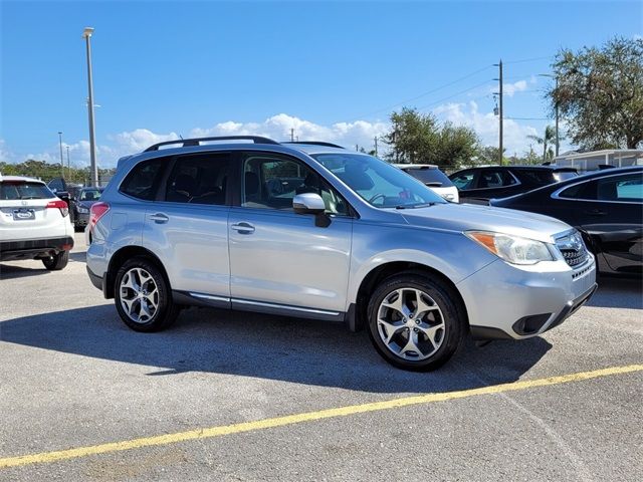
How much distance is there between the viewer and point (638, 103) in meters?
33.0

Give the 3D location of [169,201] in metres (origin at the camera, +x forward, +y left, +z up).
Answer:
(5.67, 1.46, 0.38)

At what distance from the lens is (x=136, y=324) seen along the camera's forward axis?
5762mm

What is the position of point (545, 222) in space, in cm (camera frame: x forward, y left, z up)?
(480, -182, 15)

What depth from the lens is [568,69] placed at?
116ft

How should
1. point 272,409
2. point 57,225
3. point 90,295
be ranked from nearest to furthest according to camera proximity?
point 272,409
point 90,295
point 57,225

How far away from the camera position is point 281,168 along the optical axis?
5.17 m

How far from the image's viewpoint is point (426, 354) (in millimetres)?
4422

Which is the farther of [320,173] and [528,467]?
[320,173]

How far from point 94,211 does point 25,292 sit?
110 inches

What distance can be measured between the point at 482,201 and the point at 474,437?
343 inches

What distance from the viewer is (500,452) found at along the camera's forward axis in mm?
3229

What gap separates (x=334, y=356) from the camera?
4.89m

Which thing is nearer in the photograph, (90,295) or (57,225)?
(90,295)

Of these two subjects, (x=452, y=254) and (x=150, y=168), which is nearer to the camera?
(x=452, y=254)

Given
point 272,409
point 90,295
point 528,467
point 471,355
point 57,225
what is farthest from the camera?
point 57,225

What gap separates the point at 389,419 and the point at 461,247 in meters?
1.34

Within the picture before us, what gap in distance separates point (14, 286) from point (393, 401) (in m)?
6.78

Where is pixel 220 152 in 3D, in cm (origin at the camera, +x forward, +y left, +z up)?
(549, 94, 83)

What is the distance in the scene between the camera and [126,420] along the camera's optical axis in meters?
3.75

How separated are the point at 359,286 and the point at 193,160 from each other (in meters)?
2.16

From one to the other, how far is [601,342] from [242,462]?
11.6ft

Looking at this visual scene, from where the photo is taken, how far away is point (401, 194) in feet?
17.0
